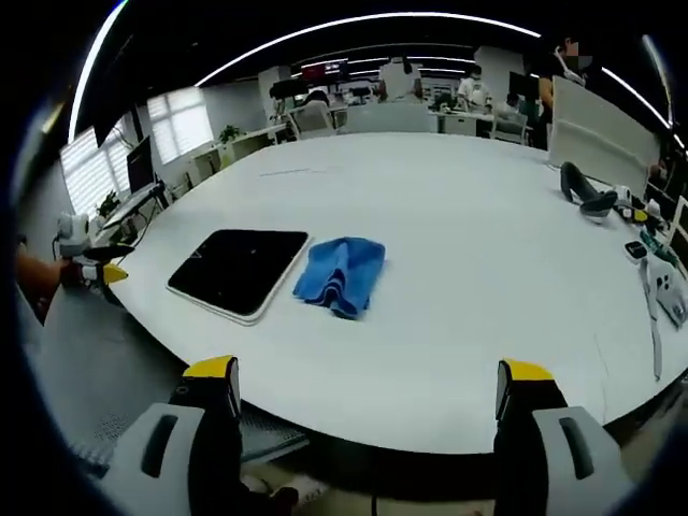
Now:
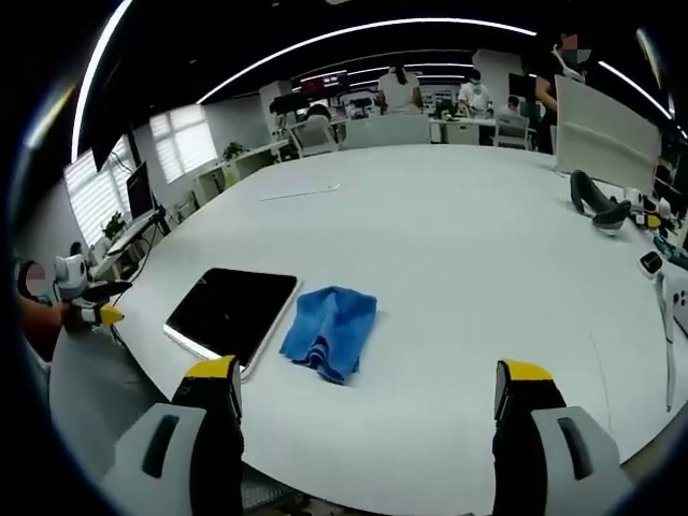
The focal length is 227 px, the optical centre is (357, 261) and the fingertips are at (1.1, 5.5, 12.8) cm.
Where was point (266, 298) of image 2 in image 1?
[275, 253]
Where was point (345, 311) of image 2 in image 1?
[355, 258]
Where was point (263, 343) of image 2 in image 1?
[275, 288]
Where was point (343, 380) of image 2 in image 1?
[356, 314]
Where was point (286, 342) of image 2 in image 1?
[299, 284]
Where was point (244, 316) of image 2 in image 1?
[253, 269]
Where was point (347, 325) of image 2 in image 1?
[358, 269]
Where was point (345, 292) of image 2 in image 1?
[356, 242]
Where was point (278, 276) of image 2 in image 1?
[289, 233]
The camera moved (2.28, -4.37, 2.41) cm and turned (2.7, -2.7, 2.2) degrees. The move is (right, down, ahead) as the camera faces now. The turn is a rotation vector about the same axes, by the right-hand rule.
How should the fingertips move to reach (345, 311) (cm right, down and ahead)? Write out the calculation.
Match in image 1: (355, 258)
Lens distortion: small
Without the rotation = (355, 258) rotated by (-2.7, 2.7, -2.2) degrees = (366, 269)
Disparity in y = 269 − 311 = -42 px
Pixels from centre = 269 − 261 = 8 px
Depth = (focal length × move down − pixels from centre × move ahead) / disparity = (227 × (-4.37) − 8 × 2.41) / (-42) = (-991.99 − 19.28) / (-42) = -1011.27 / (-42) = 24.1 cm
Right of the camera ≈ -1.3 cm
Down from the camera ≈ 5.5 cm
From the fingertips = (right, down, depth) − fingertips = (-1.3, 5.5, 24.1) − (1.1, 5.5, 12.8) = (-2.4, 0.0, 11.3) cm
Would the fingertips close on that exact spot? no
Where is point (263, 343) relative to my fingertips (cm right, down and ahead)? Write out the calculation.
Match in image 1: (275, 288)
Lens distortion: too large to triangulate
Depth by eye ≈ 22.3 cm
Right of the camera ≈ -10.3 cm
Down from the camera ≈ 9.1 cm
From the fingertips = (right, down, depth) − fingertips = (-10.3, 9.1, 22.3) − (1.1, 5.5, 12.8) = (-11.4, 3.6, 9.5) cm
Would the fingertips close on that exact spot? no
